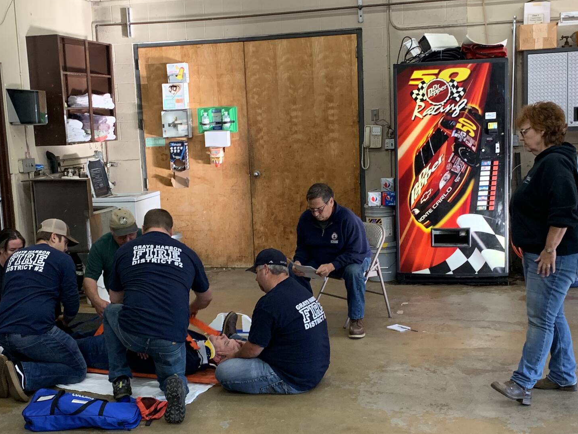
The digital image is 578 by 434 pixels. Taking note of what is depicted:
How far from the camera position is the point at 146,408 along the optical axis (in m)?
3.98

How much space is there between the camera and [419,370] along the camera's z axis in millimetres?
4623

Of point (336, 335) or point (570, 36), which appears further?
point (570, 36)

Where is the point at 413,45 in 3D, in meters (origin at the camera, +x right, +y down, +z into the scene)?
(1.14, -1.58, 6.94)

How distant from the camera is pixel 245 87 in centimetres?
772

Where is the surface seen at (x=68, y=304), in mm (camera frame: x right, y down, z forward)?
(-1329, 528, 4419)

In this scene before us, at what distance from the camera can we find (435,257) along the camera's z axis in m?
6.91

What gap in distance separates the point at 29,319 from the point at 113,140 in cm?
364

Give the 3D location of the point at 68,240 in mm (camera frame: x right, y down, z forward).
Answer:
(-1628, 174, 5438)

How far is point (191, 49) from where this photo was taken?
779cm

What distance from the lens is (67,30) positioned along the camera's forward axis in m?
7.42

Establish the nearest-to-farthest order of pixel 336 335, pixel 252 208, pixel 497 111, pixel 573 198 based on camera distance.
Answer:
pixel 573 198 → pixel 336 335 → pixel 497 111 → pixel 252 208

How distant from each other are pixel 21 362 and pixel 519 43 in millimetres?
5159

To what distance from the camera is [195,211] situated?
7.99 metres

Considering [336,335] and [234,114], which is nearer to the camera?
[336,335]

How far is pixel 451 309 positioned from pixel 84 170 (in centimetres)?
377

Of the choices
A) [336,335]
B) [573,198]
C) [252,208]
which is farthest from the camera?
[252,208]

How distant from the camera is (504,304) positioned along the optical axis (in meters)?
6.16

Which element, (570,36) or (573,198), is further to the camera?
(570,36)

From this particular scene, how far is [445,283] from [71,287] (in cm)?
374

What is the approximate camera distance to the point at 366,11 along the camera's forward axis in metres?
7.41

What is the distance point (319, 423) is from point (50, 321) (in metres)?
1.73

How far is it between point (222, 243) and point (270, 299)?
401 cm
